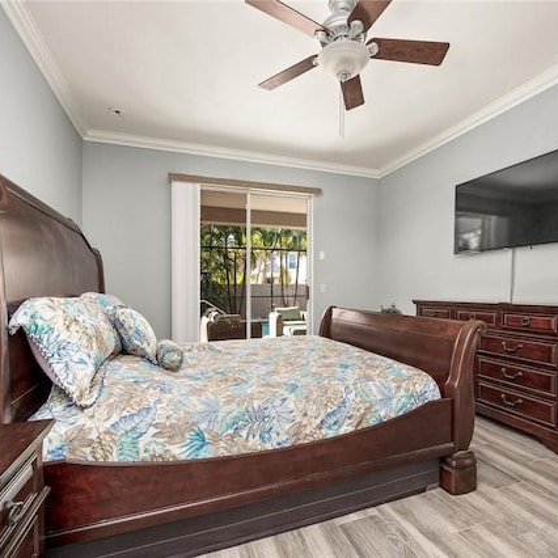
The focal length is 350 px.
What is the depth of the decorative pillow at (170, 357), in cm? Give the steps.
Edge pixels: (170, 339), (170, 370)
True size ≈ 16.1 cm
Size in pixels = 370 − 339 = 31 px
Distance from the camera = focal length × true size / size in pixels = 350 × 16.1 / 31 = 181.8 cm
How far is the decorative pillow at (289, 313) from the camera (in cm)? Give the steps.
Edge pixels: (277, 312), (301, 310)
True size ≈ 35.3 cm
Size in pixels = √((301 − 277)² + (312 − 310)²) = 24 px
Distance from the camera = focal length × true size / size in pixels = 350 × 35.3 / 24 = 514.8 cm
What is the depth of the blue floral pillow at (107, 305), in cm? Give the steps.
Edge pixels: (80, 295), (128, 306)
True size ≈ 28.2 cm
Size in pixels = √((128 − 80)² + (306 − 295)²) = 49 px
Distance from the camera = focal length × true size / size in pixels = 350 × 28.2 / 49 = 201.4 cm
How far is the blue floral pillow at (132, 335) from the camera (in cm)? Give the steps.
Edge pixels: (115, 308), (157, 364)
True size ≈ 36.2 cm
Size in pixels = √((157 − 115)² + (364 − 308)²) = 70 px
Distance from the camera = focal length × true size / size in pixels = 350 × 36.2 / 70 = 181.0 cm
